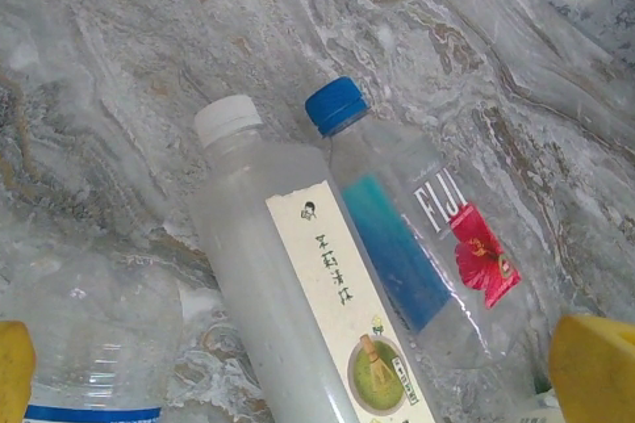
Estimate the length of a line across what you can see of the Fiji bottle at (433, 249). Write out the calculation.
Real size ≈ 16.0 cm
Endpoints: (337, 80), (496, 359)
Apparent size = √((496 - 337)² + (359 - 80)²) = 321 px
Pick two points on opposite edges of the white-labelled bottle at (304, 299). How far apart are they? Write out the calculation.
Real size ≈ 6.3 cm
Endpoints: (239, 329), (371, 270)
Apparent size = √((371 - 239)² + (329 - 270)²) = 145 px
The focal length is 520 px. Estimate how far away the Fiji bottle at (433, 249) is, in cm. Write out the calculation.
Distance from the camera = focal length × real size / apparent size = 520 × 16.0 / 321 = 25.9 cm
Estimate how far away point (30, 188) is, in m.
0.225
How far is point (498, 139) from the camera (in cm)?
38.7
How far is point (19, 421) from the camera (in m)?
0.091
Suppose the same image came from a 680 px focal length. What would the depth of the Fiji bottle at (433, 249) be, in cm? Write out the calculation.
Distance from the camera = focal length × real size / apparent size = 680 × 16.0 / 321 = 33.9 cm
